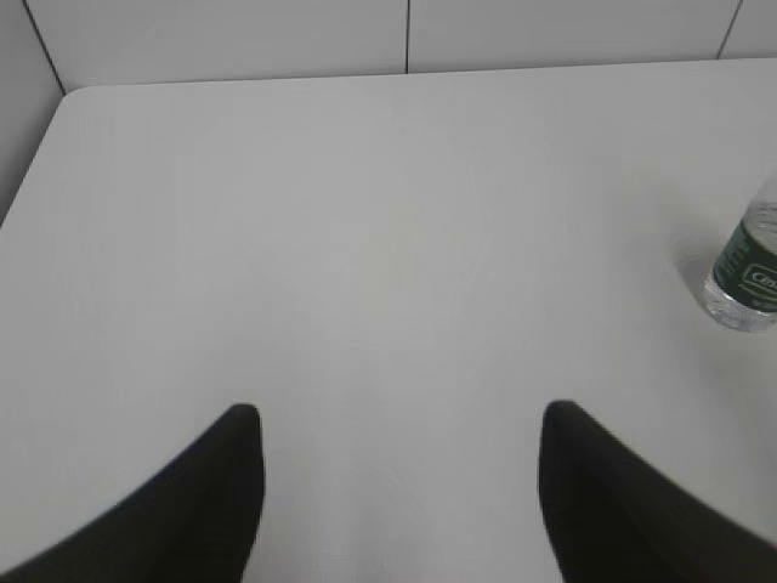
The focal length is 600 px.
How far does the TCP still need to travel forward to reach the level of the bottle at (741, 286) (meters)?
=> 0.30 meters.
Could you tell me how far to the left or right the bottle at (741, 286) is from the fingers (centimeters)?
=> Right: 25 centimeters.
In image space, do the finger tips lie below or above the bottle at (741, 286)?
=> Below.
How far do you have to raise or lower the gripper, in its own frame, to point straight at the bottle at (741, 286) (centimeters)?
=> Down: 9 centimeters.
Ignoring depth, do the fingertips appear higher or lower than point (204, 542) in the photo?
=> Higher.
